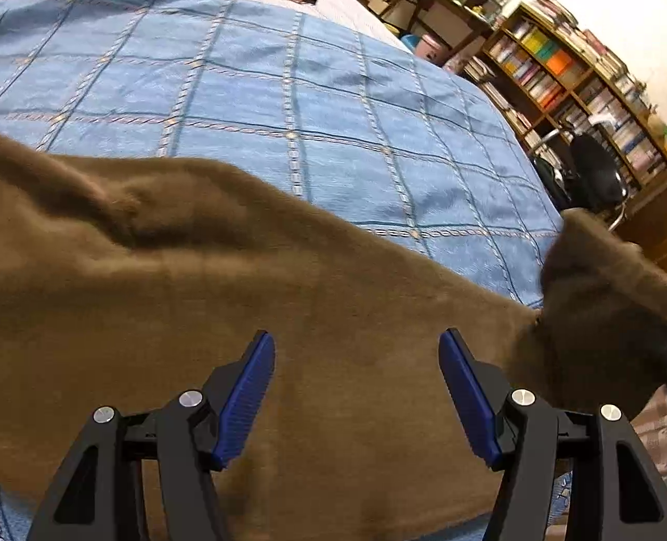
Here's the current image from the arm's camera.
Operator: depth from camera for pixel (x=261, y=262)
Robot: 202 millimeters
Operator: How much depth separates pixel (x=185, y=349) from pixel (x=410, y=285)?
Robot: 71 millimeters
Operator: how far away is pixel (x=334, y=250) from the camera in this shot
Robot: 221 millimeters
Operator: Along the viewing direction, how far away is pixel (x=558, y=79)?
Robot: 1441 millimeters
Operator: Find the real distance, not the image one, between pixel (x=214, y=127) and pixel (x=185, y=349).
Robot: 219 millimeters
